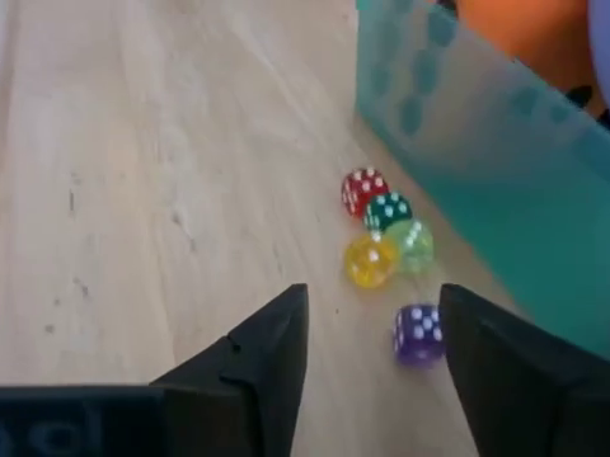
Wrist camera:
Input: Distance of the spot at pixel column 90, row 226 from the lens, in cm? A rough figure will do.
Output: 15
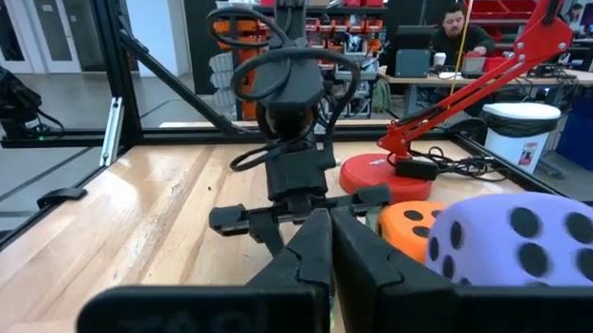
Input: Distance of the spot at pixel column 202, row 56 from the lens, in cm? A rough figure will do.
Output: 372
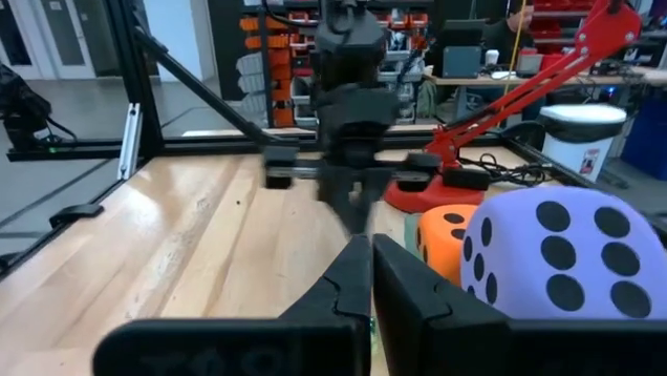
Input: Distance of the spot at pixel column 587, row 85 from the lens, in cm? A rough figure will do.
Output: 206
